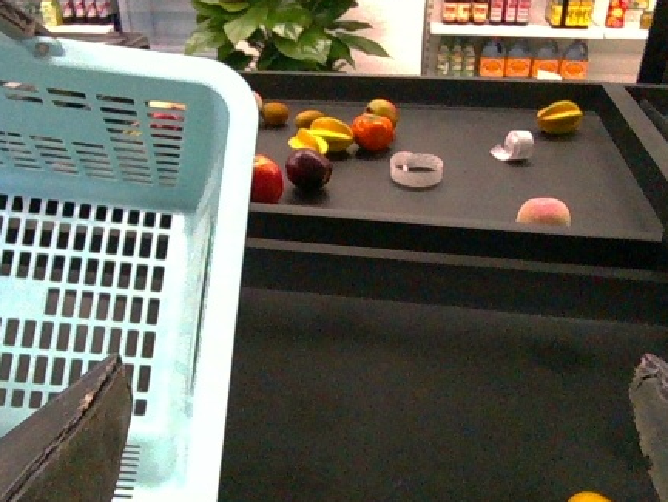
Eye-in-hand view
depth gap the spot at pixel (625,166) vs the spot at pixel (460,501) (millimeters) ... 605
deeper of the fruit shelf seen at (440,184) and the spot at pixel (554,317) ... fruit shelf seen at (440,184)
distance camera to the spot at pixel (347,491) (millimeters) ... 591
